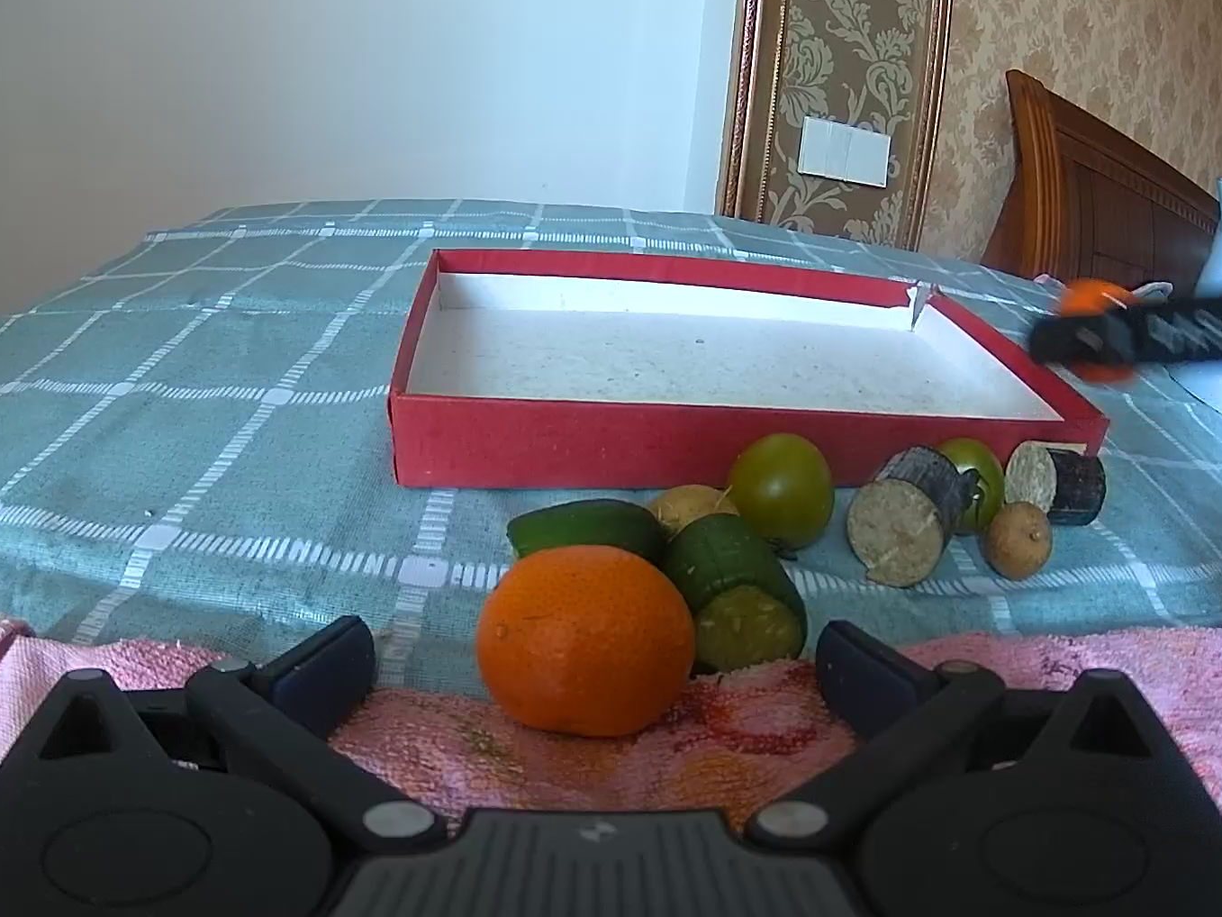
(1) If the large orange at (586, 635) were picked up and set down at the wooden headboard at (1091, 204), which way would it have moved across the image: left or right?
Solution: Right.
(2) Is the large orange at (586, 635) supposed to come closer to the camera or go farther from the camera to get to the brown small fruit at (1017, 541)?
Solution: Farther.
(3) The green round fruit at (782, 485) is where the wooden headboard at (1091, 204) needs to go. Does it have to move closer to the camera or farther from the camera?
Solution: Closer.
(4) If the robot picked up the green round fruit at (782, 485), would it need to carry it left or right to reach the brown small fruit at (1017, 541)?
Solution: Right.
